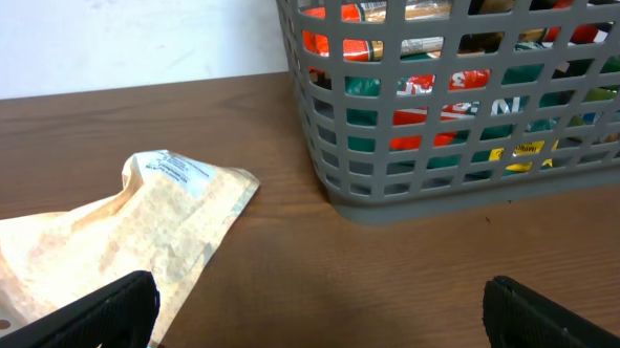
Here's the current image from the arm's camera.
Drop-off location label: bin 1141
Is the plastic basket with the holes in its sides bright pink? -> No, it's grey.
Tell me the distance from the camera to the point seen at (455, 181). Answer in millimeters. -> Its depth is about 275 mm.
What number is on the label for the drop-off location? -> The drop-off location is labelled bin 1141.
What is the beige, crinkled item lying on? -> The brown wooden surface.
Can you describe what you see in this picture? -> A grey plastic basket filled with colourful packaged items stands on a brown wooden surface beside a crinkled beige packet, with a white wall behind and two dark gripper tips at the bottom corners.
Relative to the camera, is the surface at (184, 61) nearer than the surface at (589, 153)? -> no
